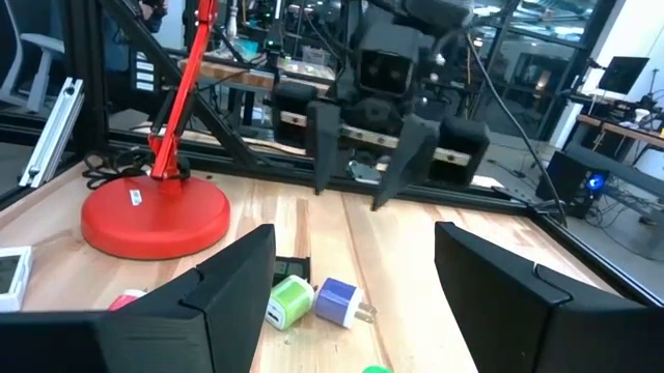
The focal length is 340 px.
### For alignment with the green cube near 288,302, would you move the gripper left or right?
left

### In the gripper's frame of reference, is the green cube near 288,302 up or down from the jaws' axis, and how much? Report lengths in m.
0.13 m down

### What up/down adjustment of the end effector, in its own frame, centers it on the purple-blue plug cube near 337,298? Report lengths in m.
0.14 m down

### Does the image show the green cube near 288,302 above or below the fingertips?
below

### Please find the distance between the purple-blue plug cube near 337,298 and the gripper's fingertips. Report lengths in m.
0.19 m

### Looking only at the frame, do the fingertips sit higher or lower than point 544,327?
higher

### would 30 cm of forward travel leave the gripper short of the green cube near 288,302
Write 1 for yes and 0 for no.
0

